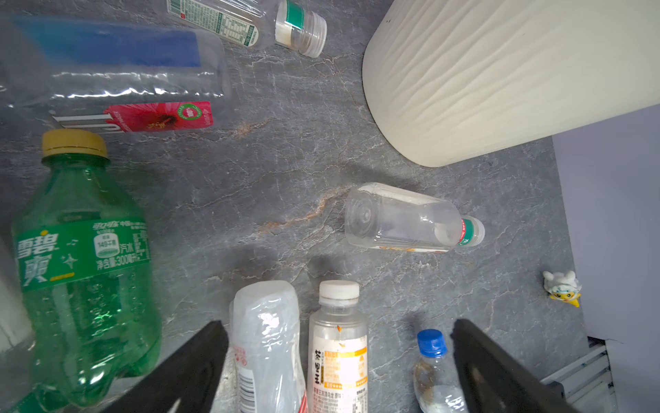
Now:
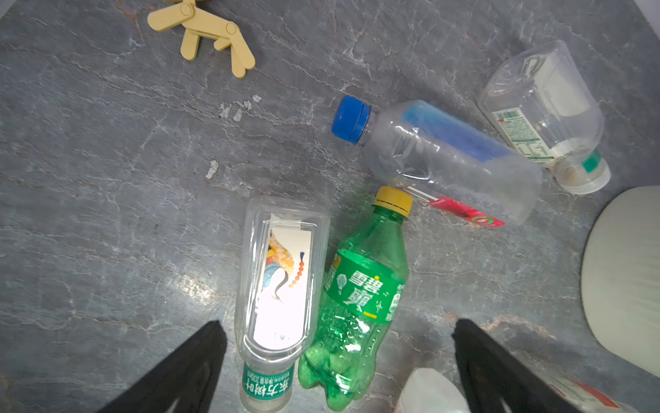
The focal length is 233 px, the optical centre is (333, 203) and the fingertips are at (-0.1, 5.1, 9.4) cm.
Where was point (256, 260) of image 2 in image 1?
out of view
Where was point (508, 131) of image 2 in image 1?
[200, 23]
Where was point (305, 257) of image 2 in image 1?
out of view
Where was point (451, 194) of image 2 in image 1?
[106, 99]
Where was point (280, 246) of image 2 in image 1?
out of view
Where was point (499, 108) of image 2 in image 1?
[166, 3]
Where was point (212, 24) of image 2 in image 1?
out of view
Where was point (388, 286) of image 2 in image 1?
[72, 232]
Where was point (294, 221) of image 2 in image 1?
out of view
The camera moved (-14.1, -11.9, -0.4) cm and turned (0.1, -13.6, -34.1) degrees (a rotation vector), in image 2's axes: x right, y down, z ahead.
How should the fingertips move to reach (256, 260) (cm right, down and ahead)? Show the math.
In image 1: out of view, so can't triangulate
Depth ≈ 14.8 cm
Right of the camera ≈ -4.9 cm
Down from the camera ≈ 3.4 cm
From the fingertips = (right, down, depth) − fingertips = (-4.9, 3.4, 14.8) − (-0.1, 5.1, 9.4) = (-4.8, -1.7, 5.4) cm
If I closed now, would that point be between the fingertips? no
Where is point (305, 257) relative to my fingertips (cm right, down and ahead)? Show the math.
In image 1: out of view, so can't triangulate
Depth ≈ 15.5 cm
Right of the camera ≈ -1.9 cm
Down from the camera ≈ 3.4 cm
From the fingertips = (right, down, depth) − fingertips = (-1.9, 3.4, 15.5) − (-0.1, 5.1, 9.4) = (-1.8, -1.7, 6.1) cm
If I closed now, would that point be between the fingertips? no
